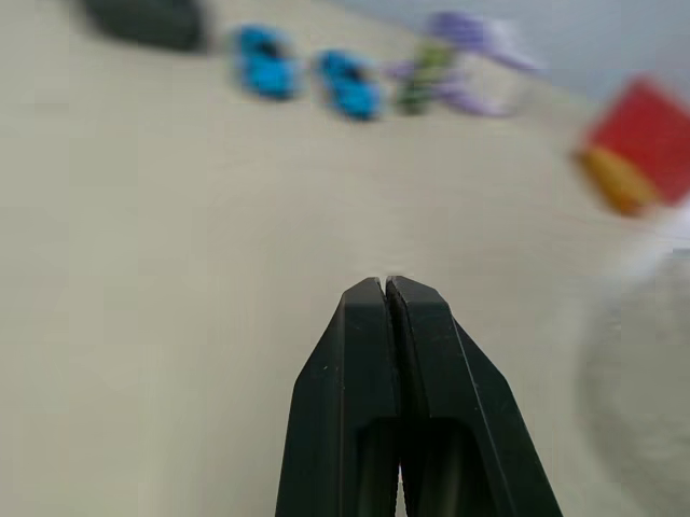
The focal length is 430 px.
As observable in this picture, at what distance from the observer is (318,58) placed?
16.03 inches

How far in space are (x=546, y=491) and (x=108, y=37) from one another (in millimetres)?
359

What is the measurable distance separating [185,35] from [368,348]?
335 millimetres

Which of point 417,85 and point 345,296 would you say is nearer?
point 345,296

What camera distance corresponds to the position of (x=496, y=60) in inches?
18.54

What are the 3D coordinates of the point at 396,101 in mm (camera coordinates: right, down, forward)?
(51, -161, 430)

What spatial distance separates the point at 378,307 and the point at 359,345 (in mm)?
10

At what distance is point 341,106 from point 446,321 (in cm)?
32.8

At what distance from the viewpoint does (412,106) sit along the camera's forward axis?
424 millimetres

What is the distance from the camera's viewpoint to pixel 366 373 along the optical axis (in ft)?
0.20

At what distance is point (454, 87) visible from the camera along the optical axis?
48.5cm

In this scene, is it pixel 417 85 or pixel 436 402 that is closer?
pixel 436 402

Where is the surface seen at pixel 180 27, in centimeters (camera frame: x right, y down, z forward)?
(-12.3, -17.3, 31.1)

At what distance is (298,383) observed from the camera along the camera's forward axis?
2.60 inches

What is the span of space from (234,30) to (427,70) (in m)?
0.18

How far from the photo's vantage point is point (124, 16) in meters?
0.29

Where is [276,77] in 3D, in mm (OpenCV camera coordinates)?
(-55, -145, 334)

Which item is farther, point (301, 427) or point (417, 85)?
point (417, 85)

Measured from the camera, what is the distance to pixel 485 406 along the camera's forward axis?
0.06m

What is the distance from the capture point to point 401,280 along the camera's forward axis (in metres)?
0.09
